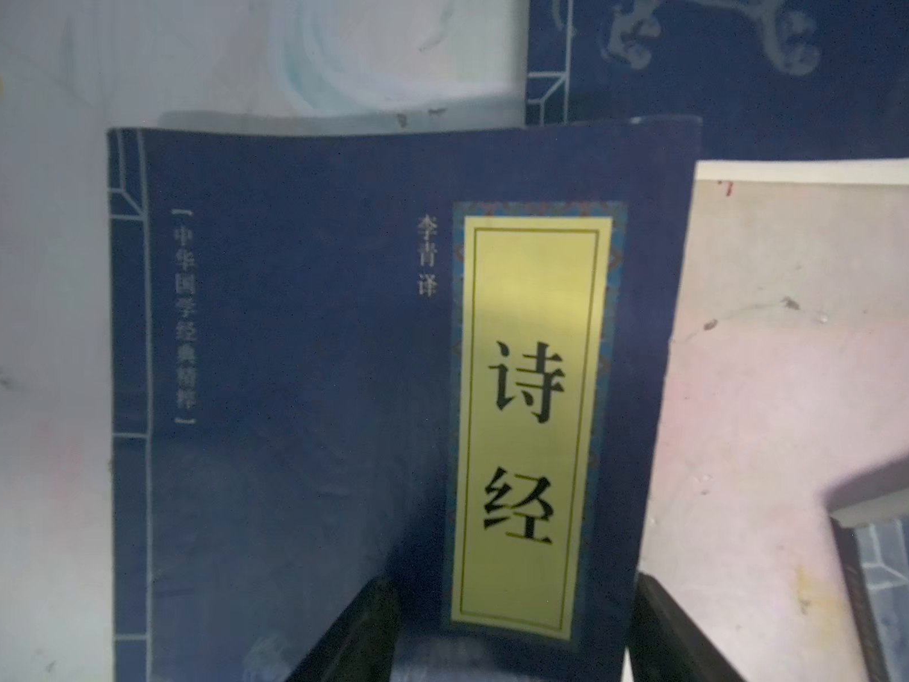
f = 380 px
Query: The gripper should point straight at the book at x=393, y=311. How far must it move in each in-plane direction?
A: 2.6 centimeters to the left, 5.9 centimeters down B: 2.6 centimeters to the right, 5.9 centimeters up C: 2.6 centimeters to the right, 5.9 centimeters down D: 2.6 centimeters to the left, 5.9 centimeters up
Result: D
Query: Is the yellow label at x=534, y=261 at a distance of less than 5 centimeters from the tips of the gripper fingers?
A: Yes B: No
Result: B
